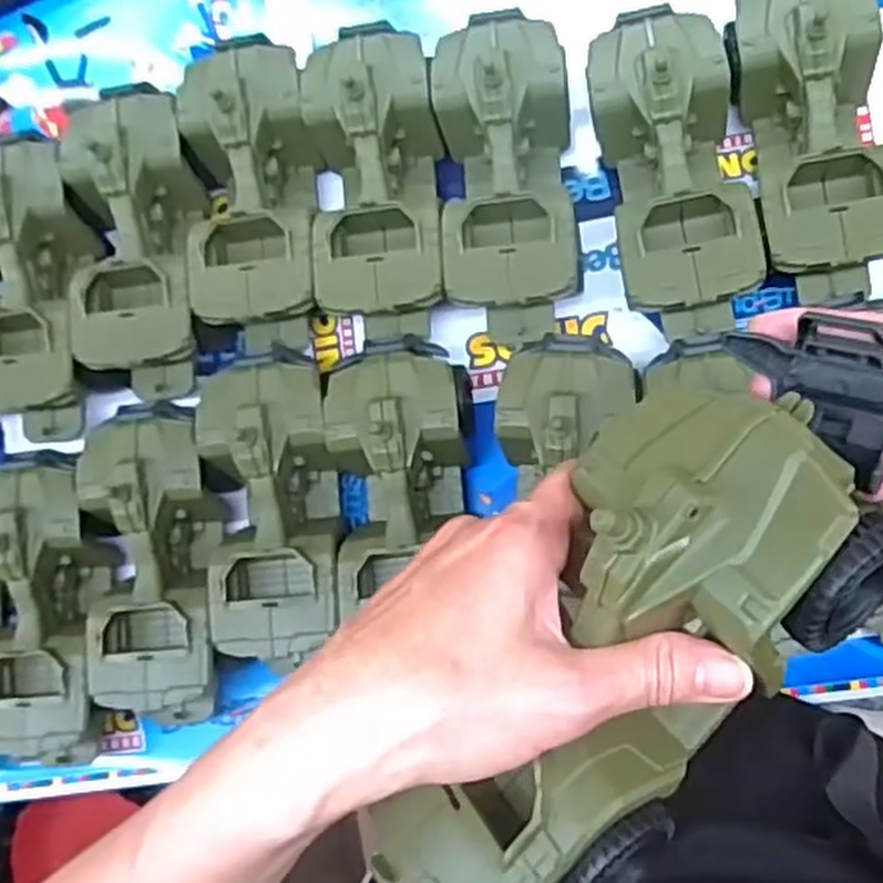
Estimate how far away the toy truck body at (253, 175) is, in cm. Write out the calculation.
Edge pixels: (241, 41), (262, 323)
Real size: about 18.2 cm
Size in pixels = sqrt((262 - 241)^2 + (323 - 41)^2) = 283 px
Focal length: about 870 px
Depth = focal length * real size / size in pixels = 870 * 18.2 / 283 = 56.0 cm
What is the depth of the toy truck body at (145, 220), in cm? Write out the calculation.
Edge pixels: (129, 90), (148, 401)
Real size: about 20.2 cm
Size in pixels = sqrt((148 - 129)^2 + (401 - 90)^2) = 312 px
Depth = focal length * real size / size in pixels = 870 * 20.2 / 312 = 56.3 cm
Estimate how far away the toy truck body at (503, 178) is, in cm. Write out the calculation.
Edge pixels: (493, 14), (518, 349)
Real size: about 20.7 cm
Size in pixels = sqrt((518 - 493)^2 + (349 - 14)^2) = 336 px
Depth = focal length * real size / size in pixels = 870 * 20.7 / 336 = 53.6 cm
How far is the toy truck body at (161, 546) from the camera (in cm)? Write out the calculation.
Edge pixels: (146, 408), (163, 725)
Real size: about 19.7 cm
Size in pixels = sqrt((163 - 146)^2 + (725 - 408)^2) = 317 px
Depth = focal length * real size / size in pixels = 870 * 19.7 / 317 = 54.1 cm
